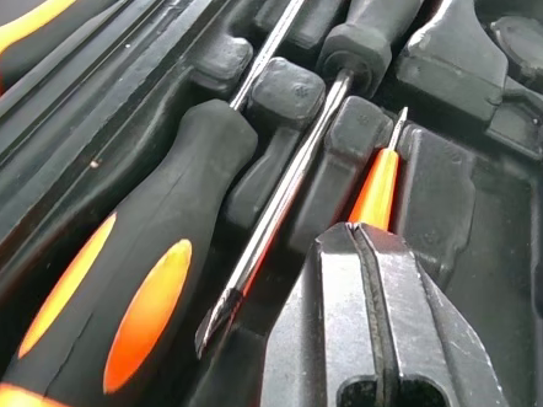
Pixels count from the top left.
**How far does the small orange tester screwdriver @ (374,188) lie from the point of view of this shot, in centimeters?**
About 11.9 cm

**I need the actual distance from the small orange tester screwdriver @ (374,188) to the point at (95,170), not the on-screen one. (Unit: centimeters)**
About 6.3 cm

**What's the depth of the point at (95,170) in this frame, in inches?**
About 4.1 in

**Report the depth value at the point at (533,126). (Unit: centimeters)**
About 15.9 cm

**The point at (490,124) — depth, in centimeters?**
About 15.5 cm

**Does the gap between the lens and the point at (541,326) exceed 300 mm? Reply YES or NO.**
NO

